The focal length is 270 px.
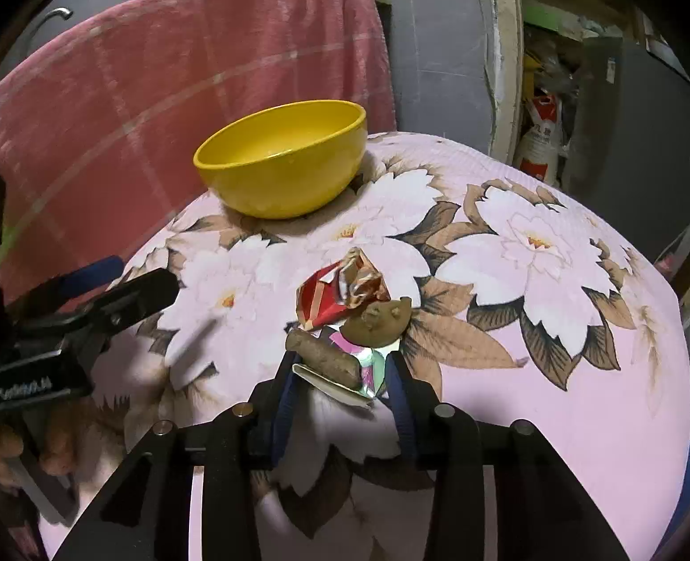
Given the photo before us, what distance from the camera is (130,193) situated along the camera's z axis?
0.580 feet

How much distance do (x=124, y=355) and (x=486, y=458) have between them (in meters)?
0.193

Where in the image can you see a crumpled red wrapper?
[324, 298]

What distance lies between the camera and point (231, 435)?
6.3cm

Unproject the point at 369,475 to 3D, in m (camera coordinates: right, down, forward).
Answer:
(0.010, 0.077, 0.088)

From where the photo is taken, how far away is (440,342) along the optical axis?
0.122 meters

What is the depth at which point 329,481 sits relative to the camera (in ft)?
0.283

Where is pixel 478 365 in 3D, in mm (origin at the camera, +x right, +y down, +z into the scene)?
(61, 39, 110)

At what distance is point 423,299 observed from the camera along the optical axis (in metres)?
0.135

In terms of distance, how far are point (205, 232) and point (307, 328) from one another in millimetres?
128

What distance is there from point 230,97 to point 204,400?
0.271 m

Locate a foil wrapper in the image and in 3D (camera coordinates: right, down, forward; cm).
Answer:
(368, 369), at (1.1, 4.0, 11.7)

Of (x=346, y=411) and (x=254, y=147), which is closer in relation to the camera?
(x=346, y=411)

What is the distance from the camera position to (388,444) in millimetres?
98

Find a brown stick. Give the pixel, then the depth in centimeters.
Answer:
(324, 352), 11.9 centimeters

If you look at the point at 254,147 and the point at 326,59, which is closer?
the point at 254,147

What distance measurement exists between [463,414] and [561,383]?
6.6 cm

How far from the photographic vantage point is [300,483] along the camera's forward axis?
0.085 metres

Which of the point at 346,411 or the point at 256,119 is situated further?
the point at 256,119

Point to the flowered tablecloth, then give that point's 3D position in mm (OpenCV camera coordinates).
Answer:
[542, 369], at (92, 41, 97)

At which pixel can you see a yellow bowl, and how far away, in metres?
(280, 170), 0.146 metres

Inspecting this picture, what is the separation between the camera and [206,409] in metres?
0.106
